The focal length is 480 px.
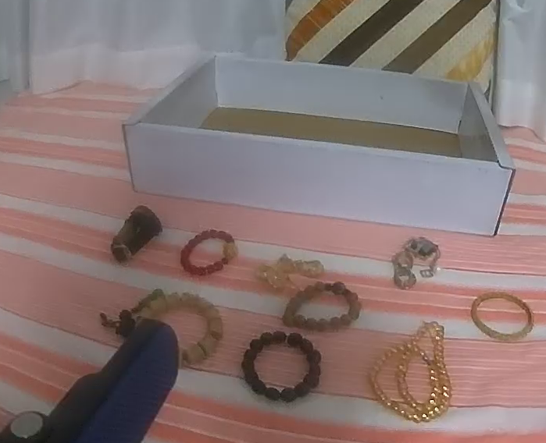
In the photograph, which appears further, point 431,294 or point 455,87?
point 455,87

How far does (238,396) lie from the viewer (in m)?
0.384

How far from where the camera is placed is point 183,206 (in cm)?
61.4

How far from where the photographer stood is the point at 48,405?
36.7cm

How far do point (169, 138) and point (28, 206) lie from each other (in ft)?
0.770

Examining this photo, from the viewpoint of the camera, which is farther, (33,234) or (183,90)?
(183,90)

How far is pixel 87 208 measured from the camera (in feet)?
2.005

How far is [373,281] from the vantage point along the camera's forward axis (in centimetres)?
49.8

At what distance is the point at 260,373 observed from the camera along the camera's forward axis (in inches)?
15.98

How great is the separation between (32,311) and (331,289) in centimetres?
31.9

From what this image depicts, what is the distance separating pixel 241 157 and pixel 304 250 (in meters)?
0.135

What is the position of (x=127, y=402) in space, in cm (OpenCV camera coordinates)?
(-3.0, 3.6, 8.9)

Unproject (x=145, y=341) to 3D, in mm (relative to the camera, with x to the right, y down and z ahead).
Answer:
(-28, 26, 100)

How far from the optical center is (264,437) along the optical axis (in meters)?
0.351

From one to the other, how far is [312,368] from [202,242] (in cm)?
21.7

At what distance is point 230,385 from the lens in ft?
1.294

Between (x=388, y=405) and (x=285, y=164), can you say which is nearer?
(x=388, y=405)
